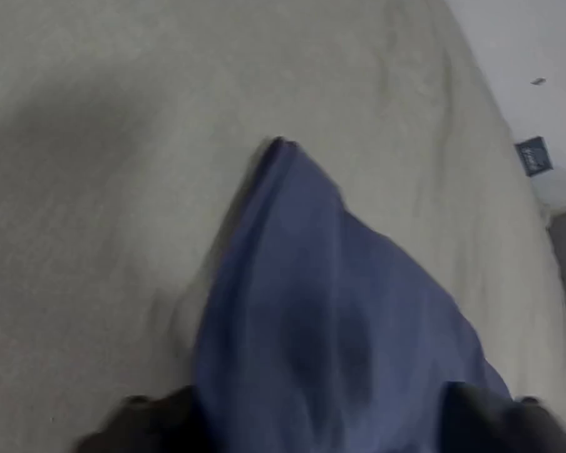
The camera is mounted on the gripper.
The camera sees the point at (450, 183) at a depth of 0.311 m.
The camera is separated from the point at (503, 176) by 0.610 m.
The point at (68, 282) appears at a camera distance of 0.079 m.
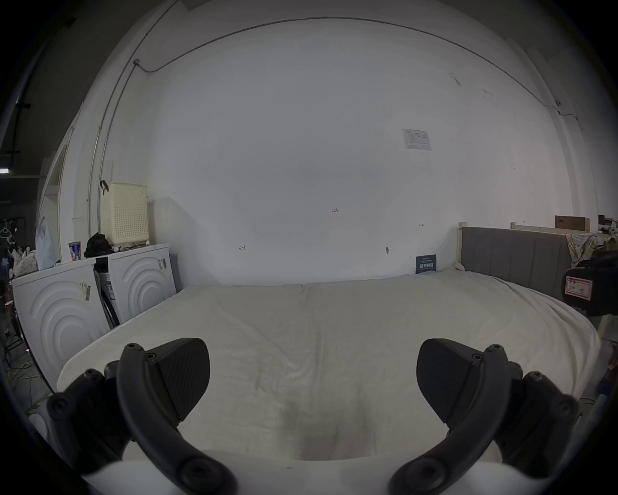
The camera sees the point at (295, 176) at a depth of 1.154 m.
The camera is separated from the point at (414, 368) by 0.359 m.
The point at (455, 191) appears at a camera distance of 1.081 m.
